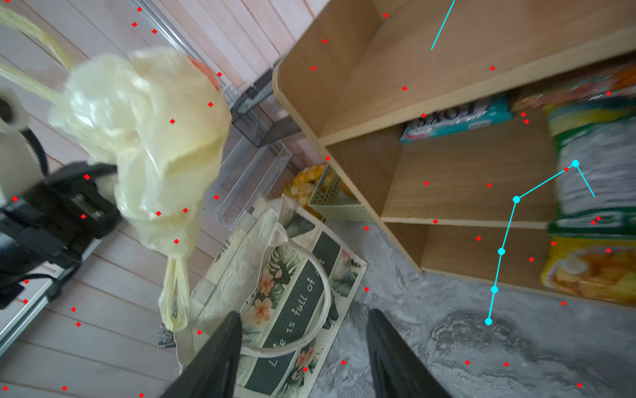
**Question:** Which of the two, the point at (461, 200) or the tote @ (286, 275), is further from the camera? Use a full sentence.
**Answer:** Of the point at (461, 200) and the tote @ (286, 275), the more distant from the viewpoint is the tote @ (286, 275).

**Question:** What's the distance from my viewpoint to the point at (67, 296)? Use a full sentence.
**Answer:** The point at (67, 296) is at a depth of 0.55 m.

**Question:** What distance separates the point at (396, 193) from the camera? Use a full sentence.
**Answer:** Along the camera's viewing axis, the point at (396, 193) is 0.33 m out.

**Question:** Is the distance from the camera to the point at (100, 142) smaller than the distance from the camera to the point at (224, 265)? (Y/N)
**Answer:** Y

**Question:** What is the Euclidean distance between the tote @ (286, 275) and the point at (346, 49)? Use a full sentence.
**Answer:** The estimated distance from the point at (346, 49) to the tote @ (286, 275) is 0.35 m.

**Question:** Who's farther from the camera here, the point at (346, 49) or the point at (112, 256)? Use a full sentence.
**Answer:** Comparing the point at (346, 49) with the point at (112, 256), the object at greater depth is the point at (112, 256).

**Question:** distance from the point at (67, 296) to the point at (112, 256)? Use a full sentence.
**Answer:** Going straight from the point at (67, 296) to the point at (112, 256) covers 0.12 m.

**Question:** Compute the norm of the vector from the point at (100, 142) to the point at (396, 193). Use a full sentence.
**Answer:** Taking depth into account, the point at (100, 142) and the point at (396, 193) are 0.33 m apart.

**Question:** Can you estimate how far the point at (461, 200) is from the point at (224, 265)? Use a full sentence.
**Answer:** The straight-line distance between the point at (224, 265) and the point at (461, 200) is 0.42 m.

